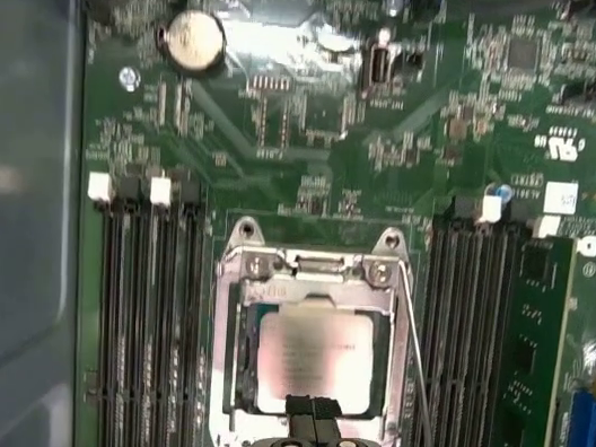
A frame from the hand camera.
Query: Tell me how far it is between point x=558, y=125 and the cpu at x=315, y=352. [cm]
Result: 13.1 cm
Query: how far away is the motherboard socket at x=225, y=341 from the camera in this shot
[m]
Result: 0.170 m
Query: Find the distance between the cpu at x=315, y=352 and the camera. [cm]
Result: 16.8 cm
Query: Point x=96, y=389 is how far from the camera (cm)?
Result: 17.0 cm
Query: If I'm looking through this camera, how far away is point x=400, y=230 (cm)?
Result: 17.5 cm
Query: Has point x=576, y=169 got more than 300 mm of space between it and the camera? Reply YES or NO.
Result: NO
